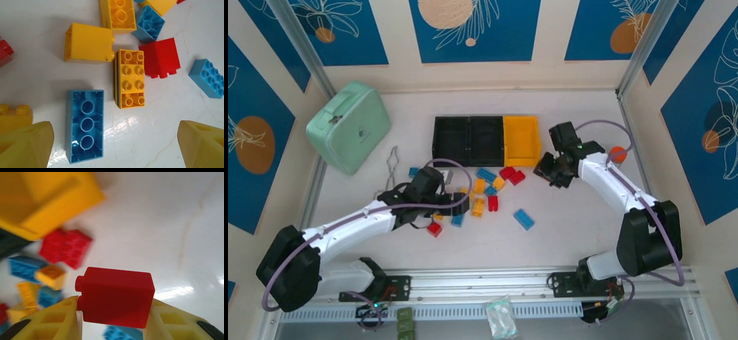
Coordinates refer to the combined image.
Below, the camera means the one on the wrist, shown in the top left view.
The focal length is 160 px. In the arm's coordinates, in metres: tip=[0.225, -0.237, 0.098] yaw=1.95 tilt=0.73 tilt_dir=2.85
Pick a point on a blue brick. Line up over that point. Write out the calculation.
Blue brick: at (84, 125)
Where the gripper would land: (82, 113)
Offset right in the image: about 0.003 m
Offset up in the image: about -0.011 m
Image right, in the arm's axes = (cos(yaw), sin(yaw)) = (cos(1.95), sin(1.95)) = (-0.370, 0.929)
Image up, in the arm's axes = (-sin(yaw), cos(yaw)) = (-0.929, -0.370)
Move = offset right * image right + offset up * image up = 0.003 * (-0.370, 0.929) + (-0.011) * (-0.929, -0.370) = (0.009, 0.007) m
New position = tip + move = (0.225, -0.237) + (0.009, 0.007) = (0.234, -0.230) m
Length of the move = sqrt(0.009^2 + 0.007^2) = 0.011 m
Already lined up (within 0.02 m)? 0.011 < 0.02, so yes
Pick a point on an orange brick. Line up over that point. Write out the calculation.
Orange brick: at (129, 78)
Where the gripper would land: (82, 113)
Offset right in the image: about 0.052 m
Offset up in the image: about 0.033 m
Image right, in the arm's axes = (cos(yaw), sin(yaw)) = (cos(1.95), sin(1.95)) = (-0.370, 0.929)
Image up, in the arm's axes = (-sin(yaw), cos(yaw)) = (-0.929, -0.370)
Move = offset right * image right + offset up * image up = 0.052 * (-0.370, 0.929) + 0.033 * (-0.929, -0.370) = (-0.050, 0.036) m
New position = tip + move = (0.225, -0.237) + (-0.050, 0.036) = (0.175, -0.201) m
Length of the move = sqrt((-0.050)^2 + 0.036^2) = 0.062 m
Already lined up (within 0.02 m)? 0.062 >= 0.02, so no
